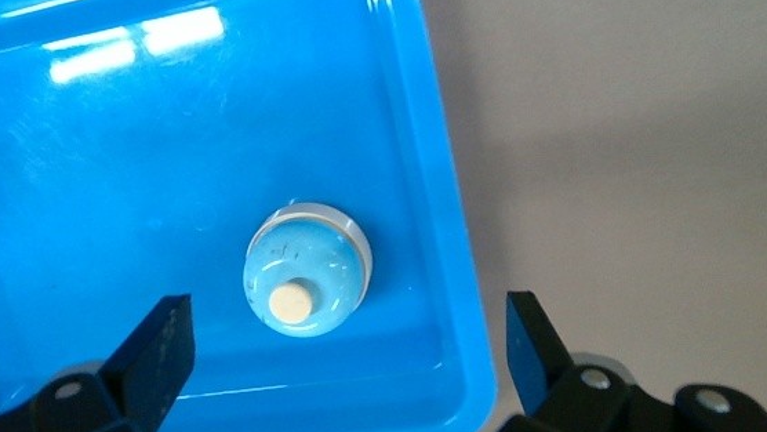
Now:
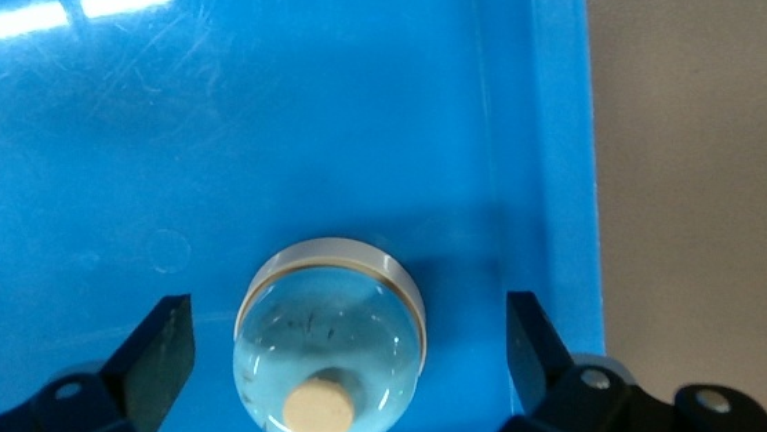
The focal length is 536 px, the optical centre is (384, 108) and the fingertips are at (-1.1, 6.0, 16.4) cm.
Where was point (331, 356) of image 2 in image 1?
[298, 270]
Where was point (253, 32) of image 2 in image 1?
[246, 71]
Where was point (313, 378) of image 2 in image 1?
[287, 283]
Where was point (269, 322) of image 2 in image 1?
[261, 251]
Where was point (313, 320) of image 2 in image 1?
[286, 248]
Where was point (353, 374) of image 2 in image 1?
[313, 282]
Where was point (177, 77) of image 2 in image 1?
[201, 104]
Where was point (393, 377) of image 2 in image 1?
[343, 289]
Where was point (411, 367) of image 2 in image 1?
[356, 283]
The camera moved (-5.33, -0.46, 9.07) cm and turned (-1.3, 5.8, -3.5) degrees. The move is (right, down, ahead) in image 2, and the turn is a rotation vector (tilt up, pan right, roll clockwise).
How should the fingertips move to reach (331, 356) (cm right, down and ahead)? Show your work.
Match in image 1: (298, 270)
Lens distortion: small
Without the rotation = (298, 270) rotated by (1.3, -5.8, 3.5) degrees = (232, 253)
Disparity in y = 253 − 356 = -103 px
Pixels from centre = 253 − 108 = 145 px
Depth = (focal length × move down − pixels from centre × move ahead) / disparity = (536 × (-0.46) − 145 × 9.07) / (-103) = (-246.56 − 1315.15) / (-103) = -1561.71 / (-103) = 15.2 cm
Right of the camera = (x − centre x) × depth / focal length = (331 − 384) × 15.2 / 536 = -1.5 cm
Down from the camera = (y − centre y) × depth / focal length = (356 − 108) × 15.2 / 536 = 7.0 cm
Offset = (right, down, depth) − fingertips = (-1.5, 7.0, 15.2) − (-1.1, 6.0, 16.4) = (-0.4, 1.0, -1.2) cm
Between the fingers? yes
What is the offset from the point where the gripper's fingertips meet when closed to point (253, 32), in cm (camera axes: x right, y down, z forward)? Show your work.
Match in image 1: (246, 71)
Lens distortion: small
Without the rotation = (246, 71) rotated by (1.3, -5.8, 3.5) degrees = (189, 47)
Disparity in x = 189 − 253 = -64 px
Pixels from centre = 189 − 384 = -195 px
Depth = (focal length × move right − pixels from centre × move ahead) / disparity = (536 × (-5.33) − (-195) × 9.07) / (-64) = (-2856.88 − (-1768.65)) / (-64) = -1088.23 / (-64) = 17.0 cm
Right of the camera = (x − centre x) × depth / focal length = (253 − 384) × 17.0 / 536 = -4.2 cm
Down from the camera = (y − centre y) × depth / focal length = (32 − 108) × 17.0 / 536 = -2.4 cm
Offset = (right, down, depth) − fingertips = (-4.2, -2.4, 17.0) − (-1.1, 6.0, 16.4) = (-3.1, -8.4, 0.6) cm
Between the fingers? no
